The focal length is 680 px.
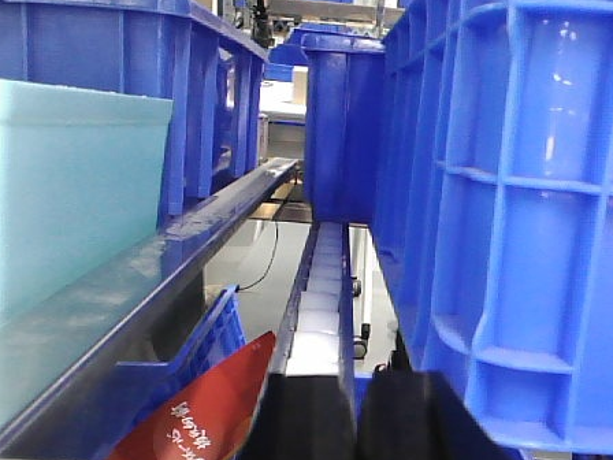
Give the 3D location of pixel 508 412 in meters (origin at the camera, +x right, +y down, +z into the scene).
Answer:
(0.068, 0.062, 0.227)

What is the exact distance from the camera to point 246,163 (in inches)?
33.46

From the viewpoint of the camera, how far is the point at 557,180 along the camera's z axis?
20.3 centimetres

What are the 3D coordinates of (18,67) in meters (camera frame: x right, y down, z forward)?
(-0.196, -0.111, 0.485)

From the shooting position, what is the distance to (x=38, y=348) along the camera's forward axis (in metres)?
0.256

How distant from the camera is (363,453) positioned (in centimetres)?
8.7

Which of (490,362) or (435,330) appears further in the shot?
(435,330)

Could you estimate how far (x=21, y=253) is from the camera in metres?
0.296

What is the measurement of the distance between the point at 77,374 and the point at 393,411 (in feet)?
0.582

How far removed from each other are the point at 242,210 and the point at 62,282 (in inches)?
9.91

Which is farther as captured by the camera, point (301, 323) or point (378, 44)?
point (378, 44)

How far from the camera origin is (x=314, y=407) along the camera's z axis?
0.095m

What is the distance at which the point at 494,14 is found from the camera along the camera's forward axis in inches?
7.89

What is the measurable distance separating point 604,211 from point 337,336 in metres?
0.218

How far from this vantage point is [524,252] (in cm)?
21.1

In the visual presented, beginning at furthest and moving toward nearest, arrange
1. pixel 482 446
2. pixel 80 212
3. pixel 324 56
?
pixel 324 56, pixel 80 212, pixel 482 446

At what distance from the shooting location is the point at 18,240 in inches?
11.54

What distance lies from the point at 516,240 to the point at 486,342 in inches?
1.41

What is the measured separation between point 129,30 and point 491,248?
35.2cm

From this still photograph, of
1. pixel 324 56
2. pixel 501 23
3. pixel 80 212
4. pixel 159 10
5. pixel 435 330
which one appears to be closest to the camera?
pixel 501 23

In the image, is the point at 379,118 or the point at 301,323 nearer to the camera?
the point at 301,323

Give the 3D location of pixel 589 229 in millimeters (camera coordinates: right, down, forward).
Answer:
(86, 0, 203)

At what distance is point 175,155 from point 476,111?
0.326m
